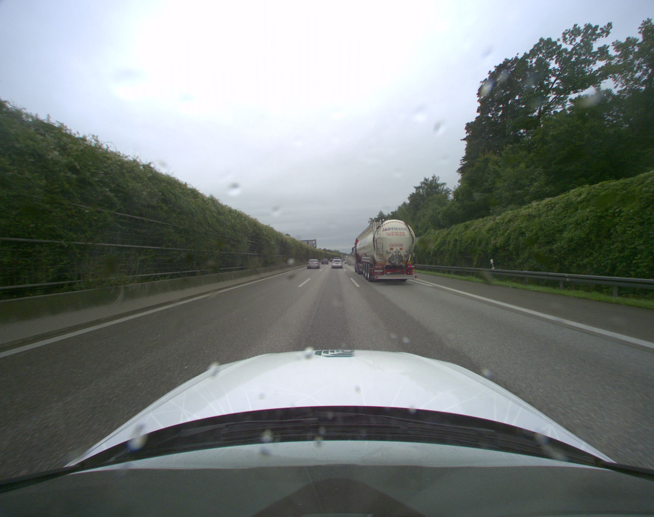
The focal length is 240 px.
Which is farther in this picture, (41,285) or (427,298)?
(427,298)

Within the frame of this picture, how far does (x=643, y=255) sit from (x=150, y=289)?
17.2 meters

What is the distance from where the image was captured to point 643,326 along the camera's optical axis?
5135mm

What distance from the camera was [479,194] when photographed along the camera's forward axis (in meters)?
20.6

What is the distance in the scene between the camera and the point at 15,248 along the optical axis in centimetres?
533

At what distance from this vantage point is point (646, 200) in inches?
338

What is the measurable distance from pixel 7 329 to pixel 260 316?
180 inches

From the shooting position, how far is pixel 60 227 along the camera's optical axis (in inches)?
233

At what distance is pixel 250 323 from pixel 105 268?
5020mm

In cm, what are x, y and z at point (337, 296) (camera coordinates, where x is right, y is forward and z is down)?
(26, 993, 158)

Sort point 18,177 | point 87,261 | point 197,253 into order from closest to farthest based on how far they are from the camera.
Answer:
point 18,177 < point 87,261 < point 197,253

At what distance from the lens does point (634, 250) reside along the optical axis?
9.05 m

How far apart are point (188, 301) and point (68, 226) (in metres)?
3.98

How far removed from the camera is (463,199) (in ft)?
74.6

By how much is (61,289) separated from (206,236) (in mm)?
6676

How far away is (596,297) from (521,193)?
10.6 m

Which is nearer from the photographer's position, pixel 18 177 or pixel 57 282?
pixel 18 177

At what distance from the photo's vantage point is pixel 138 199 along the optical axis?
27.3ft

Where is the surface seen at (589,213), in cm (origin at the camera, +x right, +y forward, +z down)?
(1103, 1047, -186)

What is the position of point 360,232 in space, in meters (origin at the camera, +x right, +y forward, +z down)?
(2.52, 21.04, -2.05)

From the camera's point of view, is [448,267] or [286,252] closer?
[448,267]

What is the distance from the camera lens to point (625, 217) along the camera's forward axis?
9.18 meters

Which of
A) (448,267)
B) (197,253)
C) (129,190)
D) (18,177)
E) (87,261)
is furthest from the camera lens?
(448,267)
